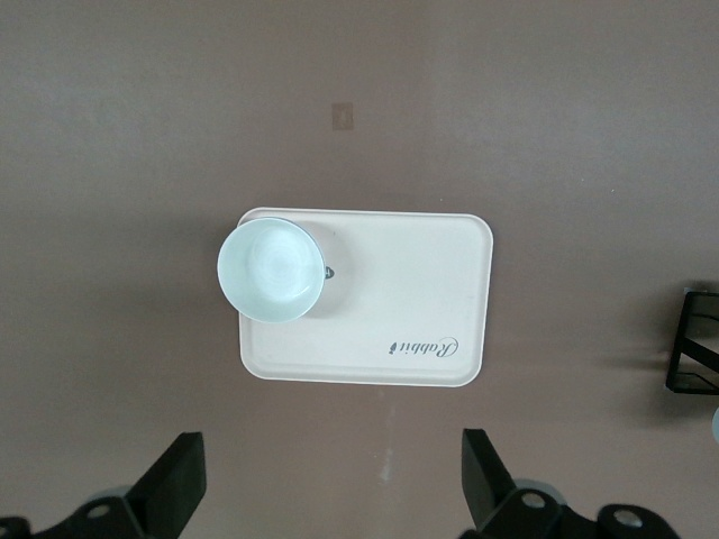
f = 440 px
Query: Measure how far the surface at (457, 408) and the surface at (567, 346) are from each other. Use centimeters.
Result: 16.1
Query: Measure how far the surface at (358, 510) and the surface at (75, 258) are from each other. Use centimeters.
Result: 50.6
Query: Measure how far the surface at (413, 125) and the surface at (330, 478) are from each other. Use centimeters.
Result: 47.8
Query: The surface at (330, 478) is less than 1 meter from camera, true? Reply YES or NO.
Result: YES
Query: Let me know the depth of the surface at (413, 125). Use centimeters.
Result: 49.6
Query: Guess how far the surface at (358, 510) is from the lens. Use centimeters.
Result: 61.1
